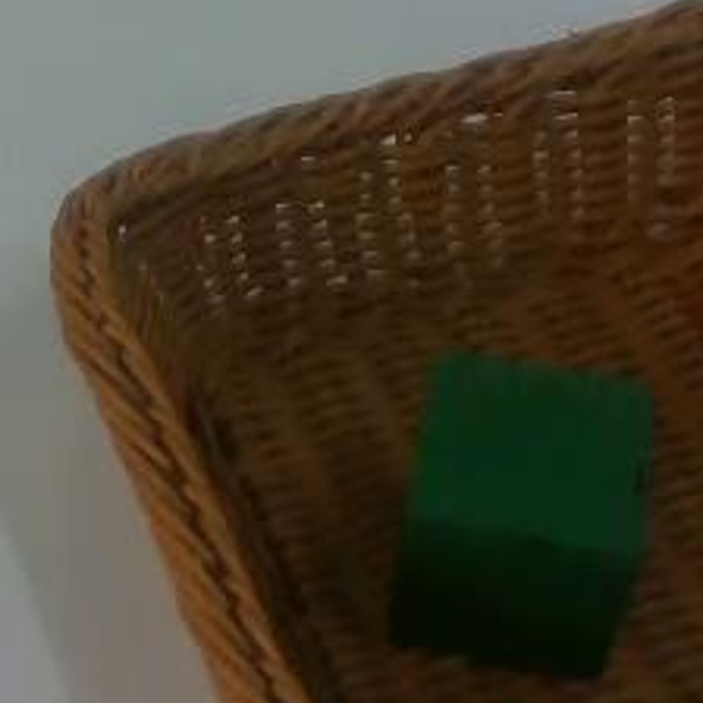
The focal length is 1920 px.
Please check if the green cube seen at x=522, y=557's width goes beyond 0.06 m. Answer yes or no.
No.
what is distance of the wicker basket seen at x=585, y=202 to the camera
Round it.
Along the camera's viewing axis, the wicker basket seen at x=585, y=202 is 20 in out.
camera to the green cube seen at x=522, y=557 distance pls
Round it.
The green cube seen at x=522, y=557 has a depth from the camera of 16 in.
